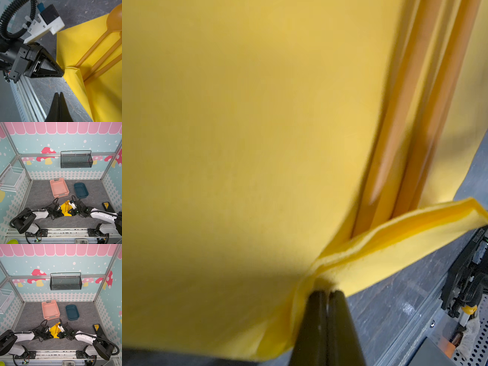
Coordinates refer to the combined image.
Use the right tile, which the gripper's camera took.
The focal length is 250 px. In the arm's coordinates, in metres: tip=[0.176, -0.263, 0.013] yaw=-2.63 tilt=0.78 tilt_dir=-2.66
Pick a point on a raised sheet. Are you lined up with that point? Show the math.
Raised sheet: at (175, 121)
Spot straight below the gripper: (318, 303)
Offset right in the image ≈ -0.031 m
Offset up in the image ≈ 0.076 m
Image right, in the arm's axes = (cos(yaw), sin(yaw)) = (cos(-2.63), sin(-2.63)) = (-0.872, -0.490)
Image up, in the arm's axes = (-sin(yaw), cos(yaw)) = (0.490, -0.872)
Move = offset right × image right + offset up × image up = -0.031 × (-0.872, -0.490) + 0.076 × (0.490, -0.872) = (0.064, -0.051) m
Target = tip + move = (0.176, -0.263) + (0.064, -0.051) = (0.240, -0.314) m
Length of the move = √(0.064² + (-0.051)²) = 0.082 m
Lined up (within 0.02 m)? 0.082 ≥ 0.02, so no
